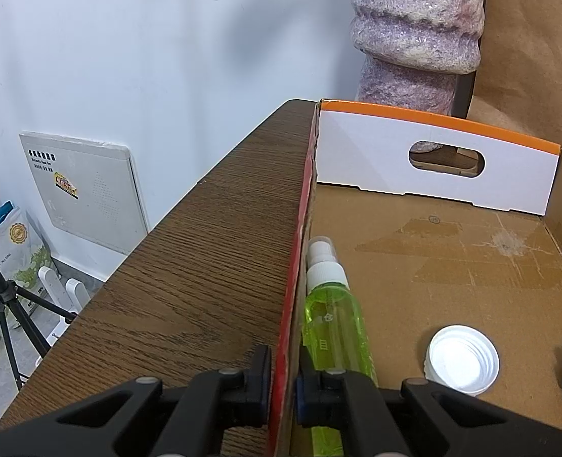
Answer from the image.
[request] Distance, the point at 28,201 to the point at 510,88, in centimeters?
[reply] 123.4 cm
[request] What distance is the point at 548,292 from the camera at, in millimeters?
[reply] 226 mm
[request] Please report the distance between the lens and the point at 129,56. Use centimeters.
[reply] 56.2 cm
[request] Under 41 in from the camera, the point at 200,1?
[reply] yes
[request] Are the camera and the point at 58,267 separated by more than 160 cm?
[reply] no
